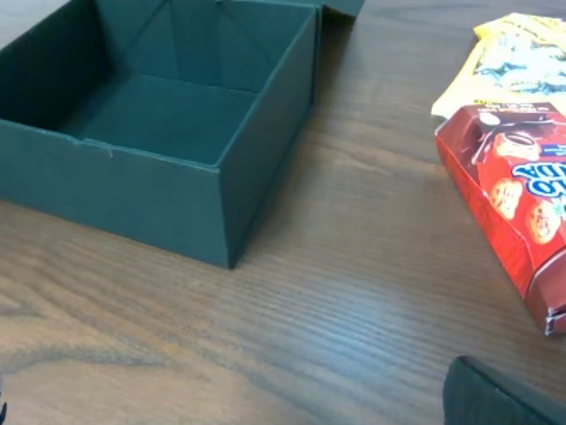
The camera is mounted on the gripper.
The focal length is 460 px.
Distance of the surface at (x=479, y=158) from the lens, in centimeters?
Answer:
28 centimeters
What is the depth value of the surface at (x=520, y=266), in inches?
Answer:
10 inches
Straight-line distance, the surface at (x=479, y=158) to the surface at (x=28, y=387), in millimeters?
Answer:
277 millimeters
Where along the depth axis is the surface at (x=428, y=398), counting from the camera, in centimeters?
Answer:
22 centimeters
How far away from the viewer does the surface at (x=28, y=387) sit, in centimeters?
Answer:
21 centimeters
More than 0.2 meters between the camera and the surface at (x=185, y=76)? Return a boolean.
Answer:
true
